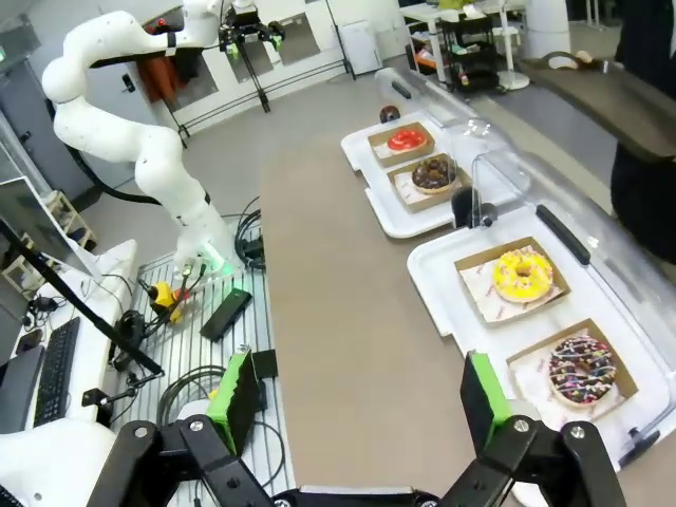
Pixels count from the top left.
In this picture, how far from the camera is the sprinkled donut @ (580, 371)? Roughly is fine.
It's about 40 centimetres away.
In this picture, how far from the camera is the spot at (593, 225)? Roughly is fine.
It's about 38 centimetres away.
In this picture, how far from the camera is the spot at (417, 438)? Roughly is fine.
It's about 45 centimetres away.
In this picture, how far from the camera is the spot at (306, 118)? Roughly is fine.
It's about 338 centimetres away.
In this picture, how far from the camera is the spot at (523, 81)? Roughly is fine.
It's about 282 centimetres away.
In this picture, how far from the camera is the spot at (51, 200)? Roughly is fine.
It's about 257 centimetres away.
